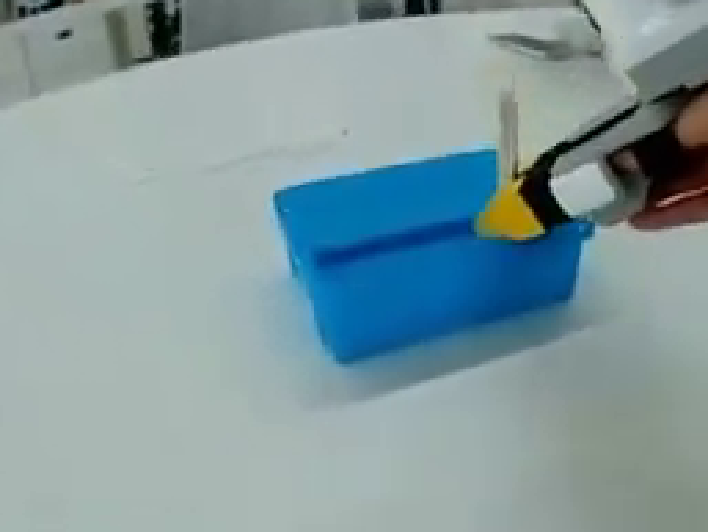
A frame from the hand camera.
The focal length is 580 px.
**Question:** How far off is the spot at column 698, row 522 from whoever took this picture?
a: 31 centimeters
b: 21 centimeters
c: 47 centimeters
**Answer:** b

**Question:** How far is the spot at column 15, row 12 from me, looking through this camera?
a: 123 centimeters
b: 220 centimeters
c: 393 centimeters
**Answer:** c

**Question:** Determine the additional camera distance of the spot at column 150, row 450 over the spot at column 673, row 67.
a: 14 centimeters
b: 7 centimeters
c: 25 centimeters
d: 4 centimeters
**Answer:** b

**Question:** Quick sanity check: the spot at column 6, row 197 more than 100 centimeters out from the camera?
a: No
b: Yes
**Answer:** a

